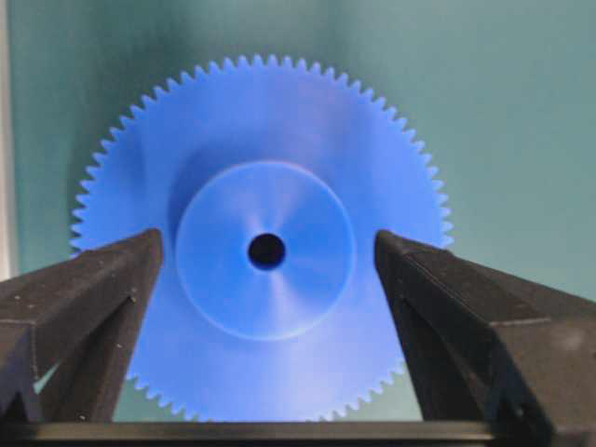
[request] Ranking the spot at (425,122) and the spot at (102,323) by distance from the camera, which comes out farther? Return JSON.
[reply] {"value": "spot at (425,122)"}
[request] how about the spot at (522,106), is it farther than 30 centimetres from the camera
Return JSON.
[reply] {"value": false}
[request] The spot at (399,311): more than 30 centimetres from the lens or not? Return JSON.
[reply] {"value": false}
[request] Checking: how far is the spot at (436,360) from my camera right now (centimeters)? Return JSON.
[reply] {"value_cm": 13.3}
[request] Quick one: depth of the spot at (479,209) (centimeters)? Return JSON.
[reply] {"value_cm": 20.6}
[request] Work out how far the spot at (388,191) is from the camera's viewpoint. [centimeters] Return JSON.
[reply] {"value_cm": 19.3}
